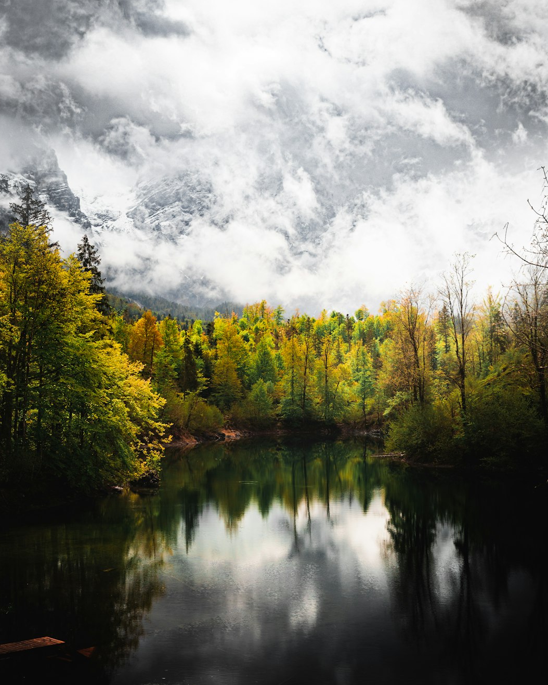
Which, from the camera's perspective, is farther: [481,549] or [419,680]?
[481,549]

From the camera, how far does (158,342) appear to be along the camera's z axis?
61.4 metres

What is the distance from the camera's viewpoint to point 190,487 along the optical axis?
32919 millimetres

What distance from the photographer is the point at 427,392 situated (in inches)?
1826

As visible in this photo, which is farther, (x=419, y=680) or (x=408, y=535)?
(x=408, y=535)

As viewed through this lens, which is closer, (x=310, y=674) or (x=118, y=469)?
(x=310, y=674)

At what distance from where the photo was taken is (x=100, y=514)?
24.2m

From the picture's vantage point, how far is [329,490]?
1280 inches

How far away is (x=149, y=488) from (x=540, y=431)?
84.0 feet

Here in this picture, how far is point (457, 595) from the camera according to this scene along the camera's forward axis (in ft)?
47.8

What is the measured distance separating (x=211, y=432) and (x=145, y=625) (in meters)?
57.7

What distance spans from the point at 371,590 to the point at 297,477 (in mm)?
23044

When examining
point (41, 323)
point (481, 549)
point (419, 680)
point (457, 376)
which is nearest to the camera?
point (419, 680)

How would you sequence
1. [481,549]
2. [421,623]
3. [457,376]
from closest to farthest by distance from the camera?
1. [421,623]
2. [481,549]
3. [457,376]

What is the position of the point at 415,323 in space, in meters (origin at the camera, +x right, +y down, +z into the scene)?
(13.75, -1.86, 46.62)

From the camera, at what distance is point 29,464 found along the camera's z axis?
23.0 metres

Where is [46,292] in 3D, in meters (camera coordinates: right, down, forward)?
(-11.61, -2.57, 24.47)

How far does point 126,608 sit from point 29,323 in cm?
1586

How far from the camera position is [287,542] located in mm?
20507

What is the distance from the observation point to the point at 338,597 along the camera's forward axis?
1444 cm

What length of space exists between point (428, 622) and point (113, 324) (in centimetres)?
4073

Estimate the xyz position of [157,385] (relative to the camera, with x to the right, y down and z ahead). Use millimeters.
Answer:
(-13865, 5097, 57264)

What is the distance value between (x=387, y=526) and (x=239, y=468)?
21.3 m
